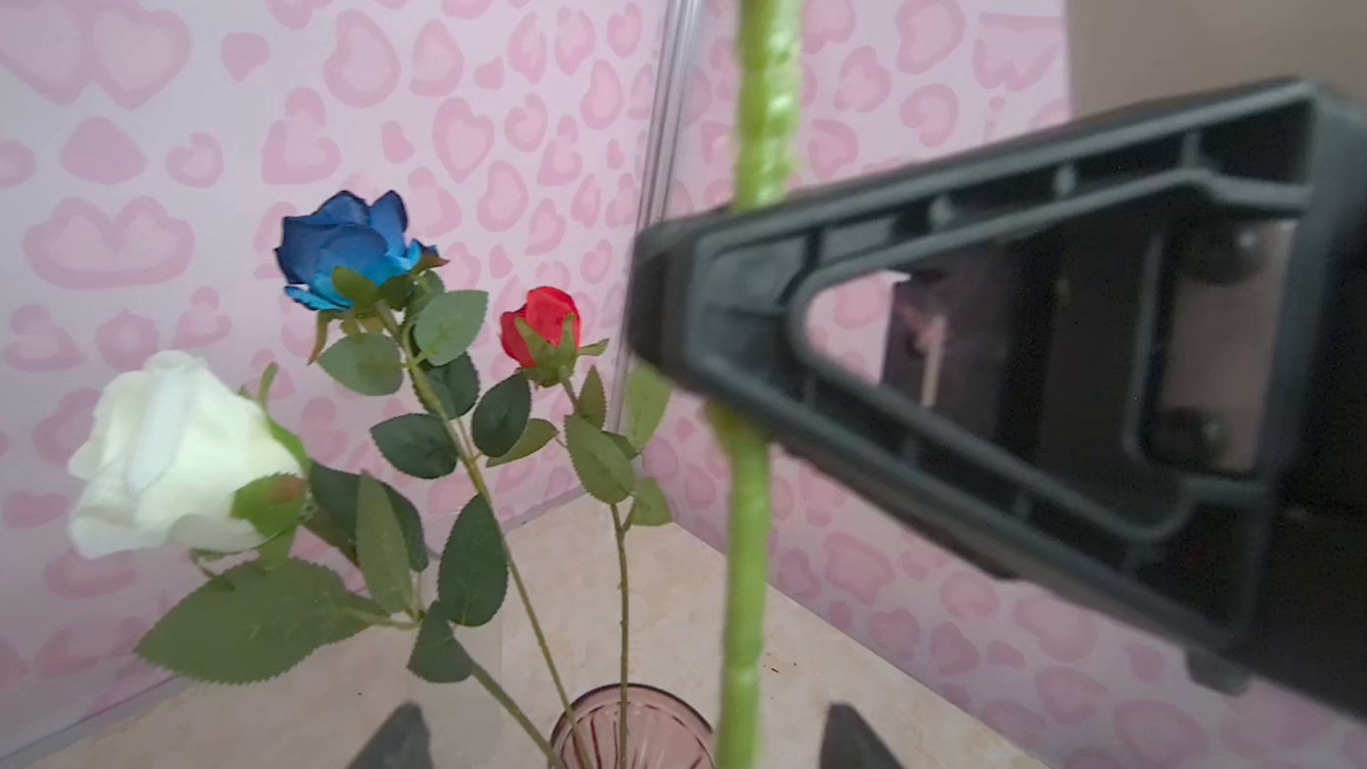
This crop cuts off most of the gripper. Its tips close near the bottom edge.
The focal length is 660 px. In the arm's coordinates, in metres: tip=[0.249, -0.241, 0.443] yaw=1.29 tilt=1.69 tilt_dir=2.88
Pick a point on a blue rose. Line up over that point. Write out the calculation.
Blue rose: pixel (353, 237)
Spot straight below the gripper: (612, 745)
Gap right in the picture ~ -0.116 m
Gap up in the picture ~ 0.217 m
Picture right, in the arm's axes = (cos(yaw), sin(yaw)) = (cos(1.29), sin(1.29)) = (0.277, 0.961)
Picture up, in the arm's axes = (-sin(yaw), cos(yaw)) = (-0.961, 0.277)
Move = gap right * picture right + gap up * picture up = -0.116 * (0.277, 0.961) + 0.217 * (-0.961, 0.277) = (-0.241, -0.051) m
New position = tip + move = (0.249, -0.241) + (-0.241, -0.051) = (0.008, -0.292) m
Distance to move = sqrt((-0.241)**2 + (-0.051)**2) = 0.246 m
Already lined up (within 0.02 m)? 0.246 >= 0.02, so no
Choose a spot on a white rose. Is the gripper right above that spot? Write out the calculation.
White rose: pixel (183, 441)
Spot straight below the gripper: (612, 745)
Gap right in the picture ~ -0.112 m
Gap up in the picture ~ 0.085 m
Picture right, in the arm's axes = (cos(yaw), sin(yaw)) = (cos(1.29), sin(1.29)) = (0.277, 0.961)
Picture up, in the arm's axes = (-sin(yaw), cos(yaw)) = (-0.961, 0.277)
Move = gap right * picture right + gap up * picture up = -0.112 * (0.277, 0.961) + 0.085 * (-0.961, 0.277) = (-0.113, -0.084) m
New position = tip + move = (0.249, -0.241) + (-0.113, -0.084) = (0.136, -0.325) m
Distance to move = sqrt((-0.113)**2 + (-0.084)**2) = 0.141 m
Lined up (within 0.02 m)? 0.141 >= 0.02, so no
